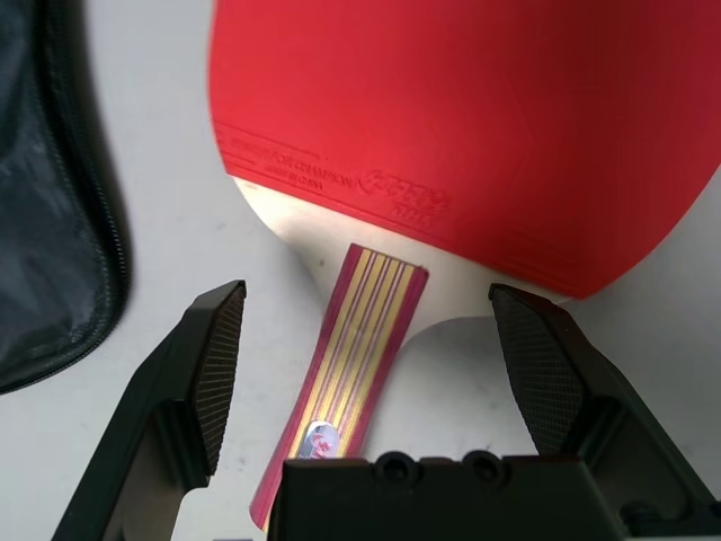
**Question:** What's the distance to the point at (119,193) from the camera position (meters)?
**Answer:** 0.180 meters

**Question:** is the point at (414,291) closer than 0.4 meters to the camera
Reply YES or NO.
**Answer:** YES

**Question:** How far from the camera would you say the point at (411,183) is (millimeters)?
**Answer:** 144 millimeters

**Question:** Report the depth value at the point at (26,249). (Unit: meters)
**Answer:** 0.186 meters

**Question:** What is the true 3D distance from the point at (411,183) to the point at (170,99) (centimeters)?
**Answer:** 9.8 centimeters

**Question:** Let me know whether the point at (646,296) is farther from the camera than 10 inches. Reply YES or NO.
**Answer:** NO

